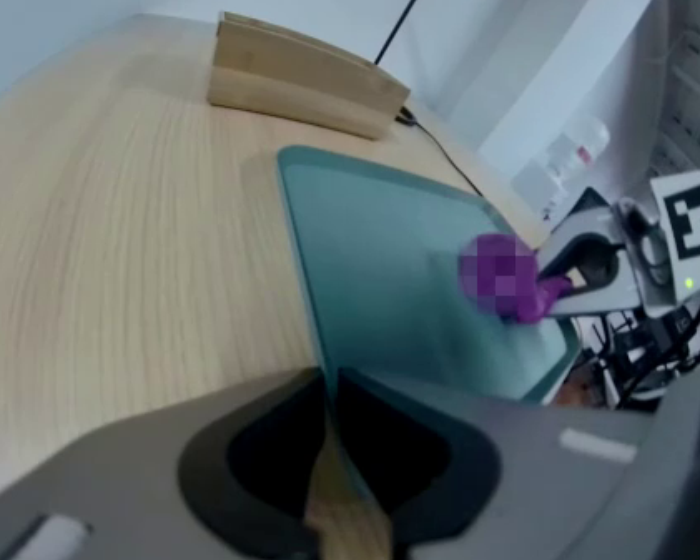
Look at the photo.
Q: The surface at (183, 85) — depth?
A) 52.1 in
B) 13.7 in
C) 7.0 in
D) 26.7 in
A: C)
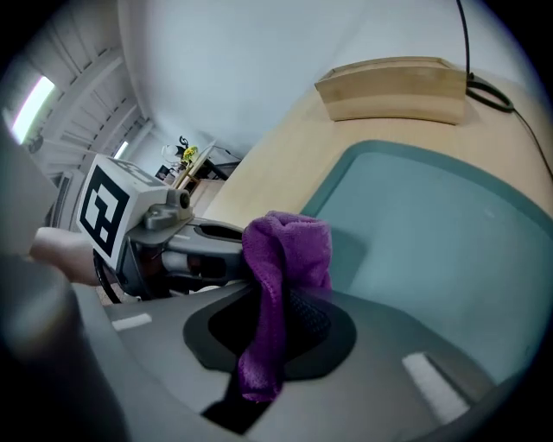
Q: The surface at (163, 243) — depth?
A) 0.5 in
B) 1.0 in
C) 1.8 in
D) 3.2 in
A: D)
